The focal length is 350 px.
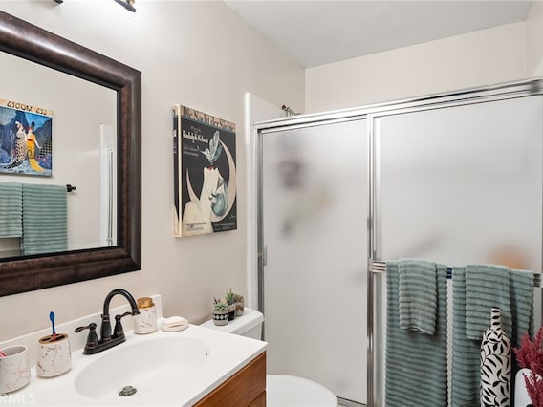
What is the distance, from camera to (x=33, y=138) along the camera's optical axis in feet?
3.52

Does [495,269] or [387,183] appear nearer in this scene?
[495,269]

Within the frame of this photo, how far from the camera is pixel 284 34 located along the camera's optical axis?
234 centimetres

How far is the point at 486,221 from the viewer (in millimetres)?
1620

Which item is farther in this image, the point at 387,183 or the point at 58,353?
the point at 387,183

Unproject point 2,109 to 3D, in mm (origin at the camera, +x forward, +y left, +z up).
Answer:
(1002, 795, 278)

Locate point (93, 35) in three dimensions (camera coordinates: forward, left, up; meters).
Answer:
(1.26, 0.66, 0.62)

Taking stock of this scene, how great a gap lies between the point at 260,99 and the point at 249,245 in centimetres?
95

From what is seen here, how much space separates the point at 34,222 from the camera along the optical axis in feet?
3.53

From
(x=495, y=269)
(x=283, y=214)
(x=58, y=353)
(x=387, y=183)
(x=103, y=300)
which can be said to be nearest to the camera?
(x=58, y=353)

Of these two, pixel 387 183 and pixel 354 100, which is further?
pixel 354 100

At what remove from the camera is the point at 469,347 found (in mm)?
1591

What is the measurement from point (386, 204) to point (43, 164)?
5.01 ft

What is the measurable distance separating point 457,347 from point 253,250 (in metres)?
1.18

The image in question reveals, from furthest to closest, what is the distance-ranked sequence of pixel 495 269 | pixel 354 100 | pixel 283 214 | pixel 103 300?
1. pixel 354 100
2. pixel 283 214
3. pixel 495 269
4. pixel 103 300

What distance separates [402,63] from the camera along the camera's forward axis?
8.60 ft

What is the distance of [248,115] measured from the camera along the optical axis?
7.10 feet

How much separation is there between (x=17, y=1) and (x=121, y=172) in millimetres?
618

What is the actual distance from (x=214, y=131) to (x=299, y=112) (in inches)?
46.9

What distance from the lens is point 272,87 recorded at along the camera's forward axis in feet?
8.07

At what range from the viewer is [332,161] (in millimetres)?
2005

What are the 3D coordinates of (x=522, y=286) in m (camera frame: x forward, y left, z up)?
(1.52, -1.06, -0.35)

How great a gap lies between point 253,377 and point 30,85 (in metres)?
1.21
